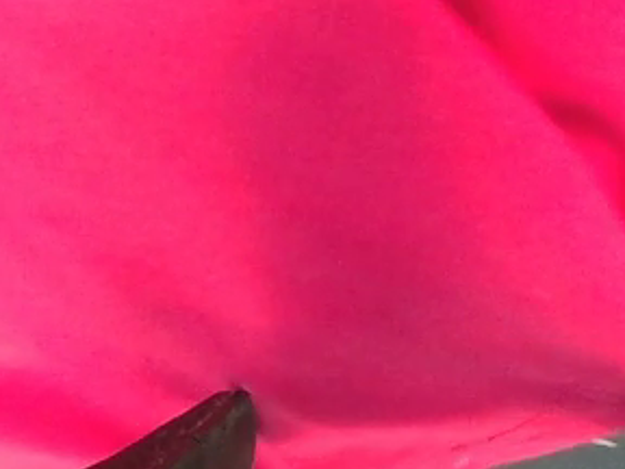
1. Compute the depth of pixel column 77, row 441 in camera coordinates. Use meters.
0.171 m
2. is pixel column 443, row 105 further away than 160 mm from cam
No
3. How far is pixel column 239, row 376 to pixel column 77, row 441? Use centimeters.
3.9 cm
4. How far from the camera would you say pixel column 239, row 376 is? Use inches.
6.1 in
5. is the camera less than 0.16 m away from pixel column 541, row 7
Yes
